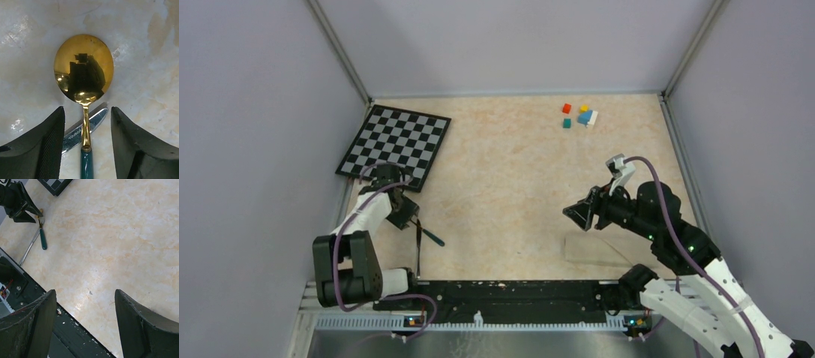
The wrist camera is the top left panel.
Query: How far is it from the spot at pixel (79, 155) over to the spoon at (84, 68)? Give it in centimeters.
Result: They're about 10.0 cm apart.
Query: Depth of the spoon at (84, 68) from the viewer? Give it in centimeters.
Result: 13.2 cm.
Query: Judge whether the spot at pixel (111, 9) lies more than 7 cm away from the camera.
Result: Yep.
